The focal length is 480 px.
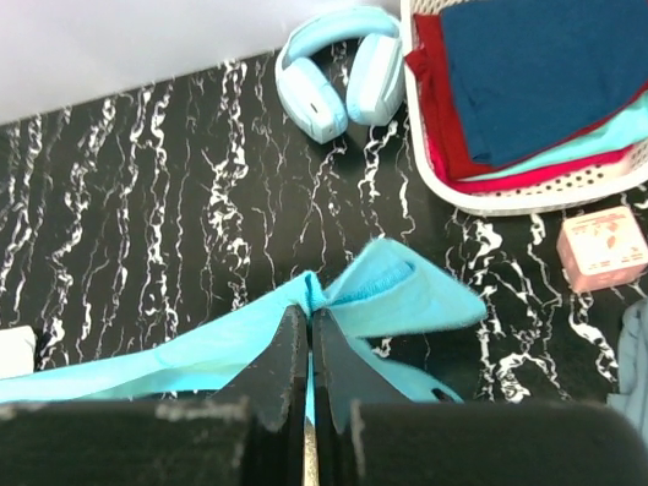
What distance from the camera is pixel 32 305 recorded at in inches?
28.24

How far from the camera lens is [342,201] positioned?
619 millimetres

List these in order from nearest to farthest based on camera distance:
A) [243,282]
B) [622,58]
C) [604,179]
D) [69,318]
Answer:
1. [622,58]
2. [604,179]
3. [243,282]
4. [69,318]

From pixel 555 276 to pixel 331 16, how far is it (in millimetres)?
457

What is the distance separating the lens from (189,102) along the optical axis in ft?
2.503

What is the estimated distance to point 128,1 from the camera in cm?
65.6

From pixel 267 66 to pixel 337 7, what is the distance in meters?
0.134

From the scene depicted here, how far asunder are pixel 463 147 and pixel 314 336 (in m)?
0.452

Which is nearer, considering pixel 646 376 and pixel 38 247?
pixel 646 376

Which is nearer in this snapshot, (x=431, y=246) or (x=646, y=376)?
(x=646, y=376)

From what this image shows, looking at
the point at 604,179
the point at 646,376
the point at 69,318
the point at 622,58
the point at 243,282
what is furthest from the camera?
the point at 69,318

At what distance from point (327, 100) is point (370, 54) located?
0.073 m

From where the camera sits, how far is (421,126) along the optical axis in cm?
53.1

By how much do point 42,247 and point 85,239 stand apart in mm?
85

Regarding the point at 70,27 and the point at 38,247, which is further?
the point at 38,247

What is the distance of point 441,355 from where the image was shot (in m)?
0.517

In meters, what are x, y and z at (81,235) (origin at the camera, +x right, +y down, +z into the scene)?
(-0.377, -0.011, 0.736)

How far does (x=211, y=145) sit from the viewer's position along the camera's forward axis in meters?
0.719

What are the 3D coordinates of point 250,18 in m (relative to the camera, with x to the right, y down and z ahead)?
(-0.106, -0.322, 0.694)

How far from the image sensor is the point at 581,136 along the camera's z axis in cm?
49.9

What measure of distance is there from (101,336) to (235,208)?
0.260m

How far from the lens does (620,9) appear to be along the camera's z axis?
47.3 centimetres

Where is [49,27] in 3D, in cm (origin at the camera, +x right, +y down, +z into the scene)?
(-39.7, -31.2, 69.0)
